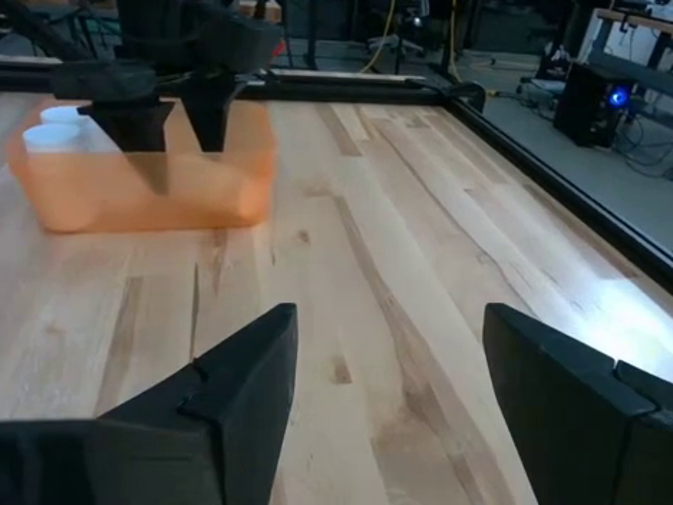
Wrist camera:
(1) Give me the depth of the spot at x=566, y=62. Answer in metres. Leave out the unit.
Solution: 3.673
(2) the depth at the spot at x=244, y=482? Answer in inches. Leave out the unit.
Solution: 2.8
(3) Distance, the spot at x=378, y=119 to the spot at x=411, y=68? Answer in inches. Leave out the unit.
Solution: 154.6
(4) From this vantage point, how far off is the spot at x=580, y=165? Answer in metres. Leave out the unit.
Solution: 2.772
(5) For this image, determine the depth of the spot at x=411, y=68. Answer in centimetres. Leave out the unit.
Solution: 422.8
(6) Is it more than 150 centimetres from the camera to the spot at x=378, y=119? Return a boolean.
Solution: false
